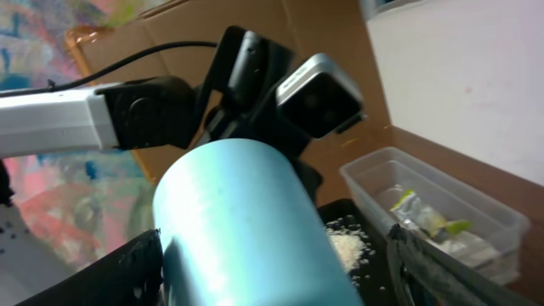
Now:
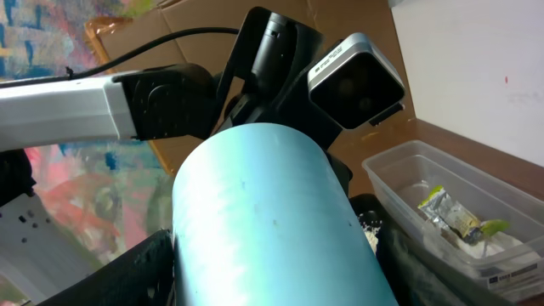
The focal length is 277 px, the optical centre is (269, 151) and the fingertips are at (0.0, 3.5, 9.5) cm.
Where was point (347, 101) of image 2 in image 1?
[313, 114]
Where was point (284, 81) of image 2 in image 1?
[258, 94]
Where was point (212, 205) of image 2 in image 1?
[195, 208]
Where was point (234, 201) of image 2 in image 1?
[212, 205]
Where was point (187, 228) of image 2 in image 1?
[172, 230]
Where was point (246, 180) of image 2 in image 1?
[222, 188]
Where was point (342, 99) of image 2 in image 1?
[309, 111]
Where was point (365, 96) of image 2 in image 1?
[329, 109]
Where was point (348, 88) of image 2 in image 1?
[313, 103]
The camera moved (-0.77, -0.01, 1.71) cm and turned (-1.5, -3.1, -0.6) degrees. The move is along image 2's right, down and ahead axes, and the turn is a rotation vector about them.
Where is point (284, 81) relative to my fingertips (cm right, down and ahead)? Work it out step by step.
Same point in image 1: (258, 94)
Lens distortion: small
With the camera's turn undone = (258, 94) rotated by (1.5, 3.1, 0.6) degrees = (274, 86)
Shift in x = 274 - 284 = -10 px
Pixels from centre = 274 - 269 = 5 px
Depth = (focal length * move right - pixels from centre * move ahead) / shift = (277 * (-0.77) - 5 * 1.71) / (-10) = (-213.29 - 8.55) / (-10) = -221.84 / (-10) = 22.2 cm
Right of the camera = (x - centre x) * depth / focal length = (284 - 269) * 22.2 / 277 = 1.2 cm
Down from the camera = (y - centre y) * depth / focal length = (81 - 151) * 22.2 / 277 = -5.6 cm
From the fingertips = (right, down, depth) - fingertips = (1.2, -5.6, 22.2) - (0.0, 3.5, 9.5) = (1.2, -9.1, 12.7) cm
Is that point where the fingertips would close? no
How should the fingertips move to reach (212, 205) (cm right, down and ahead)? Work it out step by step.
Same point in image 1: (195, 208)
Lens distortion: small
With the camera's turn undone = (195, 208) rotated by (1.5, 3.1, 0.6) degrees = (211, 199)
Shift in y = 199 - 205 = -6 px, too small to triangulate
Depth by eye ~ 8.2 cm
Right of the camera = (x - centre x) * depth / focal length = (212 - 269) * 8.2 / 277 = -1.7 cm
Down from the camera = (y - centre y) * depth / focal length = (205 - 151) * 8.2 / 277 = 1.6 cm
From the fingertips = (right, down, depth) - fingertips = (-1.7, 1.6, 8.2) - (0.0, 3.5, 9.5) = (-1.7, -1.9, -1.3) cm
Is that point where the fingertips would close? no
